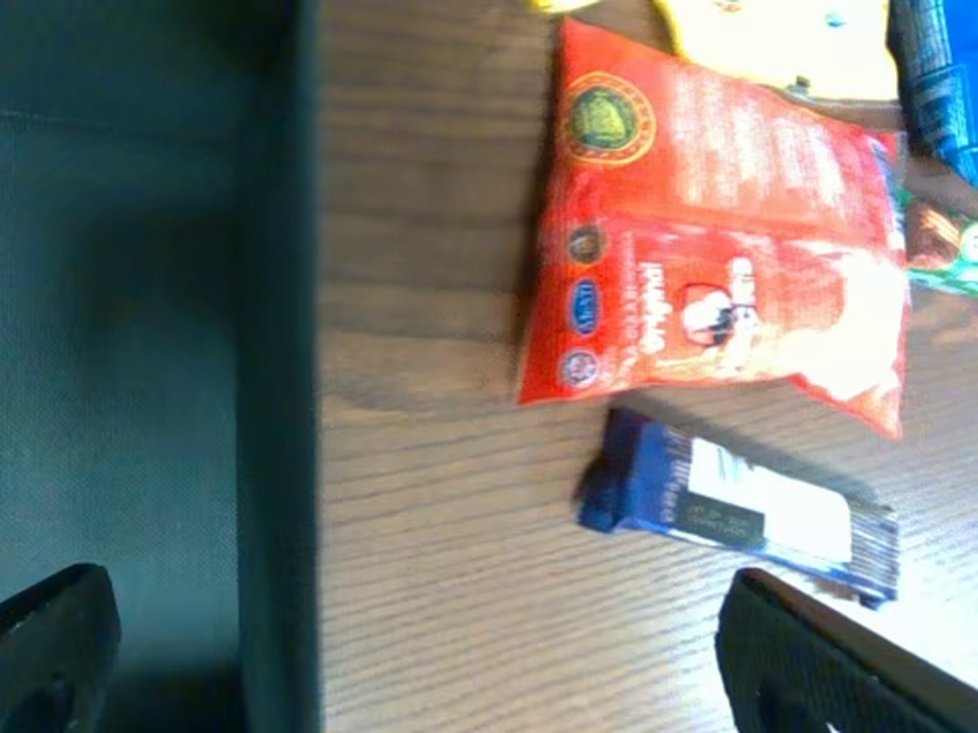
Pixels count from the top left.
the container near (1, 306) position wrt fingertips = Left: 3.5 inches, then up: 0.8 inches, then forward: 2.6 inches.
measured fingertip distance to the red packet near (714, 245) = 5.5 inches.
